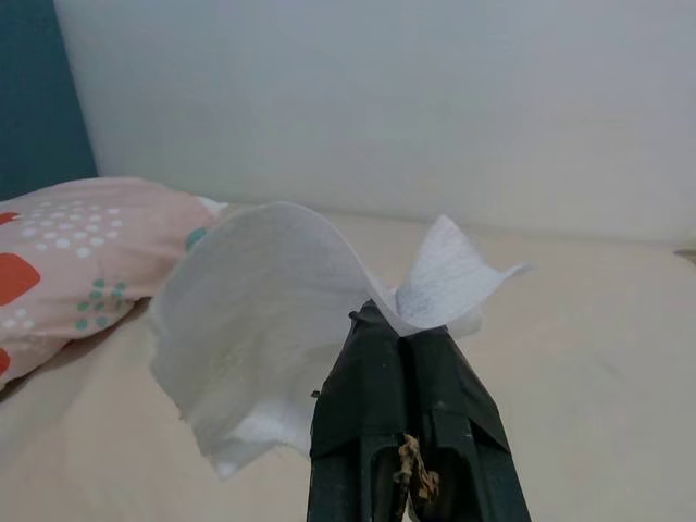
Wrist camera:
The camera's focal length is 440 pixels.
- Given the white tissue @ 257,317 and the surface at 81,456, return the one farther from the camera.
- The surface at 81,456 is further.
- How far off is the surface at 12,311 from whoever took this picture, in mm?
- About 447 millimetres from the camera.
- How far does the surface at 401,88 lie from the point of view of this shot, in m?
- About 0.807 metres.
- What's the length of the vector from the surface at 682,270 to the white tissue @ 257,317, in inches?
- The distance is about 32.7 inches.
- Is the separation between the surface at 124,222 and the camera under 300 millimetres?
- no
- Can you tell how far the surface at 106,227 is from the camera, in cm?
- The surface at 106,227 sits about 55.9 centimetres away.
